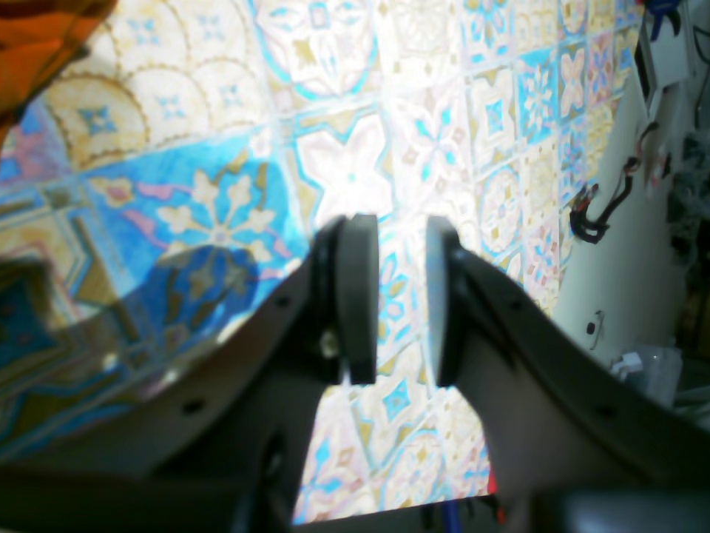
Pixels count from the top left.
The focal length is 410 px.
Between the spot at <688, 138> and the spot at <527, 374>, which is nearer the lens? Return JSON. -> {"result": "spot at <527, 374>"}
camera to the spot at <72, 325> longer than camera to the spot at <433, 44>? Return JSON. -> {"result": false}
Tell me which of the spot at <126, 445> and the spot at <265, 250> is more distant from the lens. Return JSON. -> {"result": "spot at <265, 250>"}
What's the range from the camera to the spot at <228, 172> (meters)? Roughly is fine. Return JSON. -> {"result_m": 0.21}
